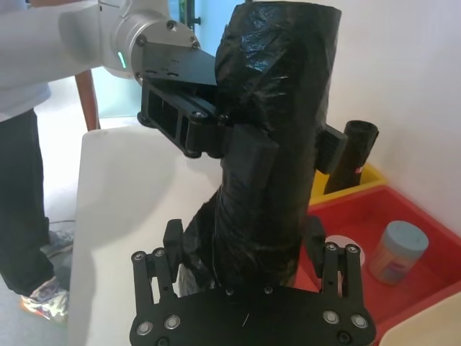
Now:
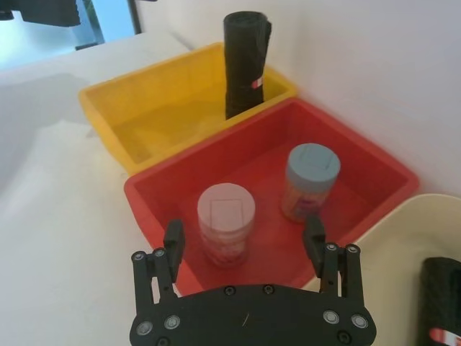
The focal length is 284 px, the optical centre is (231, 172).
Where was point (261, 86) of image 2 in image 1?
[360, 173]
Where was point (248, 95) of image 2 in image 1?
[349, 178]
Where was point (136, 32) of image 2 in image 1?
hidden
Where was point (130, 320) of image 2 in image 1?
hidden
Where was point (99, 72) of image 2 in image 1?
hidden
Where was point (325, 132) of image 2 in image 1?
[411, 217]
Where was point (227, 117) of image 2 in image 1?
[327, 191]
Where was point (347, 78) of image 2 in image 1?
[432, 179]
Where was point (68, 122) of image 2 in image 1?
[199, 171]
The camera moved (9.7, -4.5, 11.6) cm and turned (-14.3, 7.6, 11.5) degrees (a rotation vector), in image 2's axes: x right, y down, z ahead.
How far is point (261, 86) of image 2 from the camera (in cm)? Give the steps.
Same point in image 1: (360, 173)
Lens distortion: small
Corrected for the turn = (360, 173) rotated by (14.3, -7.6, -11.5) degrees = (312, 81)
Disparity in x = 312 - 261 = 51 px
Pixels from centre = 312 - 231 = 81 px
Depth = (focal length * move right - pixels from centre * move ahead) / disparity = (284 * 9.7 - 81 * 11.6) / 51 = (2754.8 - 939.6) / 51 = 1815.2 / 51 = 35.6 cm
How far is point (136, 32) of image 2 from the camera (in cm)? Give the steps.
Same point in image 1: hidden, so can't triangulate
Depth by eye ≈ 80.8 cm
